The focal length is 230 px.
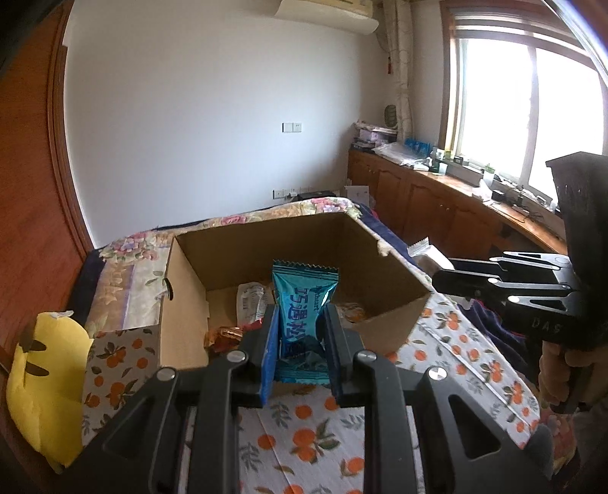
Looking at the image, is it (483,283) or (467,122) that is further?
(467,122)

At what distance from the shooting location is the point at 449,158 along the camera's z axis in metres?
1.457

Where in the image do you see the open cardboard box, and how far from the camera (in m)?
[186,266], 0.338 m

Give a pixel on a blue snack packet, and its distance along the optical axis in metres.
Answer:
[301, 315], 0.119 metres

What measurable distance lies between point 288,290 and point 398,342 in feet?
0.811

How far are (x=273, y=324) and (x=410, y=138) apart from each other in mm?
2132

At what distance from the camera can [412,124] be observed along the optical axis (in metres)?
1.654

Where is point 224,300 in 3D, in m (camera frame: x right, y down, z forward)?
(-0.137, 0.084, 0.387)

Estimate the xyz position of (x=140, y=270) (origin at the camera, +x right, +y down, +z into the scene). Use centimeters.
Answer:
(-66.3, 7.7, 79.1)

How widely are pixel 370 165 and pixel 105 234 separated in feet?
7.969

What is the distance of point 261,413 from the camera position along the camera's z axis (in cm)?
23.2

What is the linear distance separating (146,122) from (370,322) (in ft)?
6.283

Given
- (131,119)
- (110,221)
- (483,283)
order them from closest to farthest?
(483,283)
(131,119)
(110,221)

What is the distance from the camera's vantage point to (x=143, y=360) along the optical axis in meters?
0.266

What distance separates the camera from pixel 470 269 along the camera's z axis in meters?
0.151

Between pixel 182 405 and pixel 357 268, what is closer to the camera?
pixel 182 405

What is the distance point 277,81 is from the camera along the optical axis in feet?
4.896

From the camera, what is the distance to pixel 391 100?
5.984 feet

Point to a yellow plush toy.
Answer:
(41, 380)

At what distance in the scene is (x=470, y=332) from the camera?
0.326 metres

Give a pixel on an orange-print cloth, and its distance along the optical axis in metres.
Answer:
(304, 429), 0.217 metres
